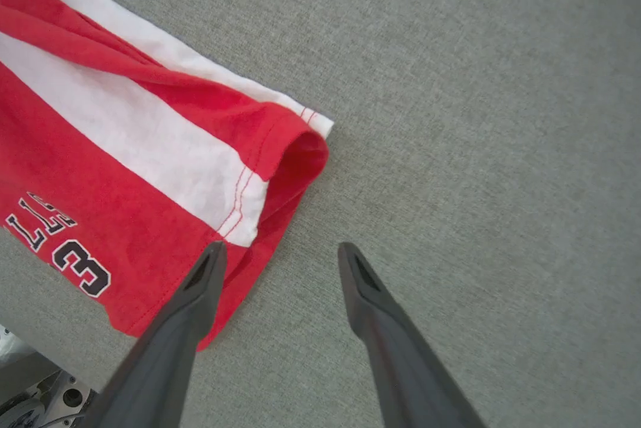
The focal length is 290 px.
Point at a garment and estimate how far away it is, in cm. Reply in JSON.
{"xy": [132, 156], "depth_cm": 16.0}
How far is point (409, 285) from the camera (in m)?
0.160
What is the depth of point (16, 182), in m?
0.151
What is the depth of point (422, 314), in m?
0.161
